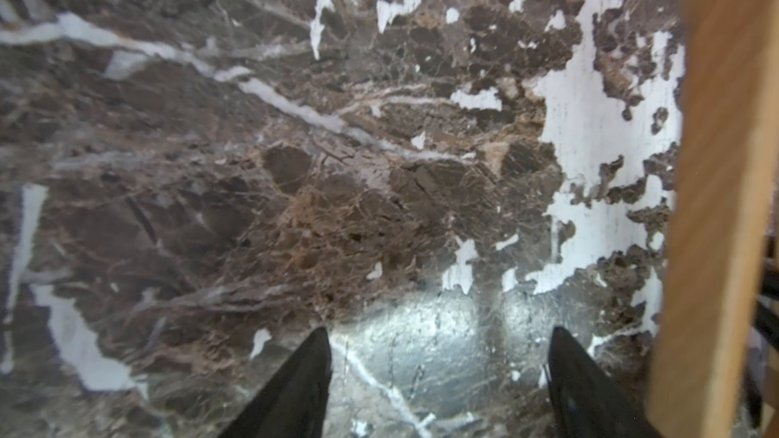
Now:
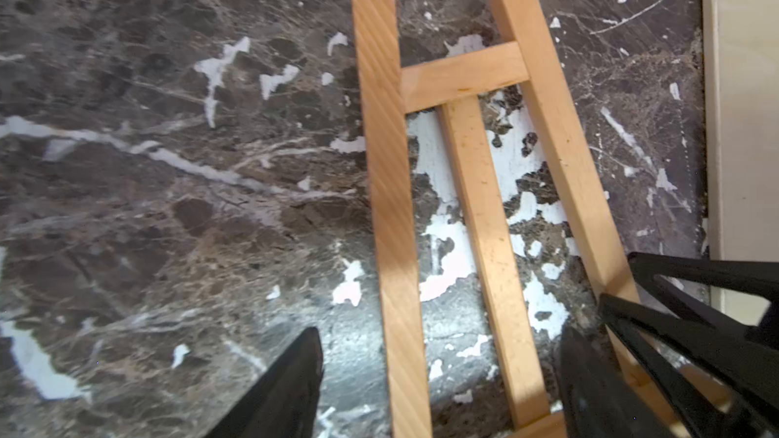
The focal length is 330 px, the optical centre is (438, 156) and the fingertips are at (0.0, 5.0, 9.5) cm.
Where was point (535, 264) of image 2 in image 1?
[656, 259]
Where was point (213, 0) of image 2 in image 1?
out of view
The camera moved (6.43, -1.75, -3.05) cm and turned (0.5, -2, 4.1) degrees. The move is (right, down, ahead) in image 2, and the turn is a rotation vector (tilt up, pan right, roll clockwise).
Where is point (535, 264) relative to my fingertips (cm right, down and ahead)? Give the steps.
In image 1: (656, 259)
Lens distortion: small
Without the rotation = (656, 259) rotated by (-0.5, 2, -4.1) degrees = (681, 248)
Shift in x = 681 − 535 = 146 px
Pixels from centre = 681 − 438 = 243 px
Depth = (focal length × move right − pixels from centre × move ahead) / shift = (330 × 6.43 − 243 × (-3.05)) / 146 = (2121.9 − (-741.15)) / 146 = 2863.05 / 146 = 19.6 cm
Right of the camera ≈ 5.8 cm
Down from the camera ≈ 6.1 cm
Offset = (right, down, depth) − fingertips = (5.8, 6.1, 19.6) − (0.0, 5.0, 9.5) = (5.8, 1.1, 10.1) cm
Between the fingers? no
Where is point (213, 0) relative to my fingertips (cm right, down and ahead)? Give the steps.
In image 1: out of view, so can't triangulate
Estimated depth ≈ 15.9 cm
Right of the camera ≈ -10.9 cm
Down from the camera ≈ -7.1 cm
Offset = (right, down, depth) − fingertips = (-10.9, -7.1, 15.9) − (0.0, 5.0, 9.5) = (-10.9, -12.1, 6.4) cm
Between the fingers? no
